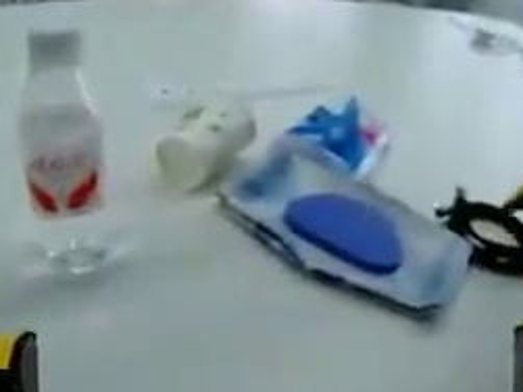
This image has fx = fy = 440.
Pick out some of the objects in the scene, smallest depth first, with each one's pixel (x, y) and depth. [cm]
1. clear plastic bottle: [59, 126]; 23.6 cm
2. blue wet wipes pack: [330, 226]; 37.2 cm
3. white paper cup: [207, 140]; 39.2 cm

